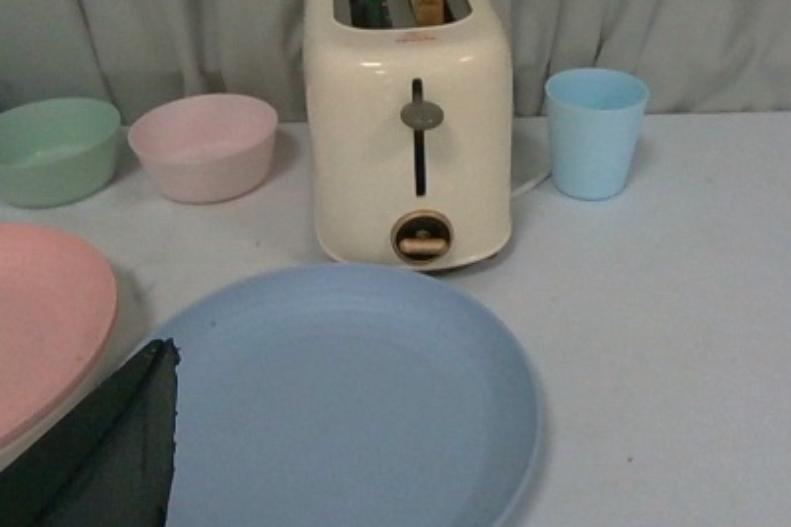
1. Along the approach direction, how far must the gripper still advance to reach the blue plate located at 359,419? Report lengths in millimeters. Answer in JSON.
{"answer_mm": 227}
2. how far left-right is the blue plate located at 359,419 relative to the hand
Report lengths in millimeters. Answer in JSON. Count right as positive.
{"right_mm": -32}
